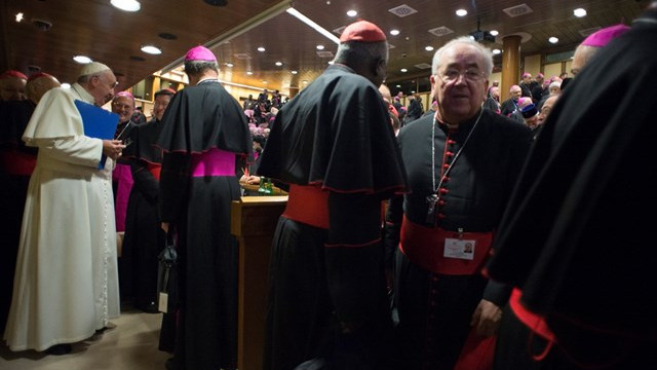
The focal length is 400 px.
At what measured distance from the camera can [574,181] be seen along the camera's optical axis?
696mm

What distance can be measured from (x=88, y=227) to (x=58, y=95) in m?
0.97

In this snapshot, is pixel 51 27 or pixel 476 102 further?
pixel 51 27

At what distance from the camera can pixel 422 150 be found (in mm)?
1809

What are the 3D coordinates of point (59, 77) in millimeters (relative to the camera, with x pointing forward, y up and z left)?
(9859, 2663, 6690)

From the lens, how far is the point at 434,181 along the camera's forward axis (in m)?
1.71

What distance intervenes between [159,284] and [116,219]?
215 cm

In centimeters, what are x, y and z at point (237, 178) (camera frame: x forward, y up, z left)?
(272, 5, 62)

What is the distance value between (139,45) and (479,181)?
6.92m

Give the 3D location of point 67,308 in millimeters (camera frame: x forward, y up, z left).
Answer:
(2842, -885, 1870)

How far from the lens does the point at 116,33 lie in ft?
20.1

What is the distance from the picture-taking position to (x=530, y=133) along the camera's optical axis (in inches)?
66.6

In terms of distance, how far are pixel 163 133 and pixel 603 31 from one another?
92.7 inches

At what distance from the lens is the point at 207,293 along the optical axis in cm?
246

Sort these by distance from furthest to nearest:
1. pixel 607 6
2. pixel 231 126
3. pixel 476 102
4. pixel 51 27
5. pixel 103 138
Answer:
pixel 607 6 → pixel 51 27 → pixel 103 138 → pixel 231 126 → pixel 476 102

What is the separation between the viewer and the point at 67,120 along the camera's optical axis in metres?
2.79

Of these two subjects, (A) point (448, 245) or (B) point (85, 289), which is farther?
(B) point (85, 289)

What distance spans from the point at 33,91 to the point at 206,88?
1.88 m

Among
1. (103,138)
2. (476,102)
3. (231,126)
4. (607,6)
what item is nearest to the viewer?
(476,102)

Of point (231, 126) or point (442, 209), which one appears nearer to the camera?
point (442, 209)

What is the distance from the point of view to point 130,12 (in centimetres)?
523

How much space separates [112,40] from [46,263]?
4.97 metres

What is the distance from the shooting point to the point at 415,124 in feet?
6.38
